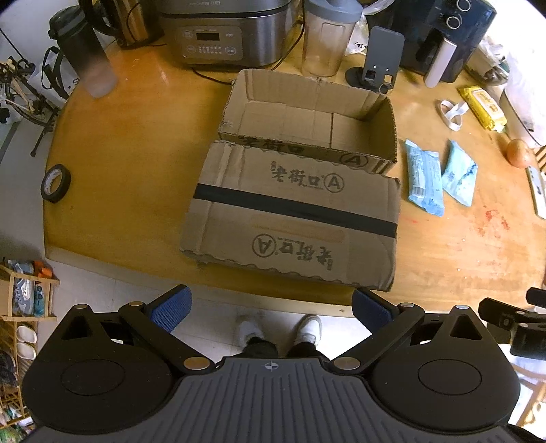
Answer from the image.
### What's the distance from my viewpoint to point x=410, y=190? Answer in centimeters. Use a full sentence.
The distance from the camera to point x=410, y=190 is 34.3 centimeters.

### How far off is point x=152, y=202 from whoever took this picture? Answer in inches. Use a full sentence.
The distance between the lens and point x=152, y=202 is 13.3 inches.

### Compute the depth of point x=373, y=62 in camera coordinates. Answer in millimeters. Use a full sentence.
Point x=373, y=62 appears at a camera distance of 339 millimeters.

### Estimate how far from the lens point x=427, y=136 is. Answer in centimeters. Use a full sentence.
Looking through the camera, point x=427, y=136 is about 39.0 centimeters away.

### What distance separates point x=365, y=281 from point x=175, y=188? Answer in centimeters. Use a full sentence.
Point x=365, y=281 and point x=175, y=188 sit about 27.8 centimeters from each other.

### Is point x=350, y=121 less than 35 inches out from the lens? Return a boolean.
True

